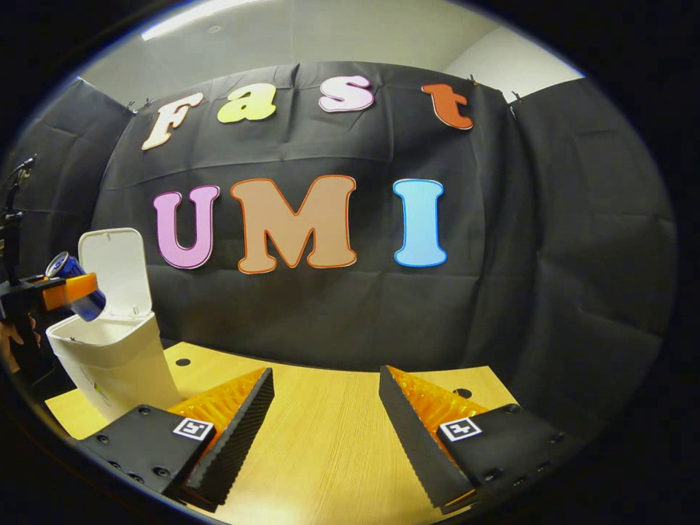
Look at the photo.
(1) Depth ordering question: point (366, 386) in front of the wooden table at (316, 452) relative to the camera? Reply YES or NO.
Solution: NO
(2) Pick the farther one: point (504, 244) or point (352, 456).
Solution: point (504, 244)
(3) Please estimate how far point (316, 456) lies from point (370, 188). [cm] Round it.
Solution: 75 centimetres
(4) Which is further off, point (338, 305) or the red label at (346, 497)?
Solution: The camera can't see the red label from here.
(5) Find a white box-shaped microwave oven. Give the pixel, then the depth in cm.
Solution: This photo doesn't show any white box-shaped microwave oven.
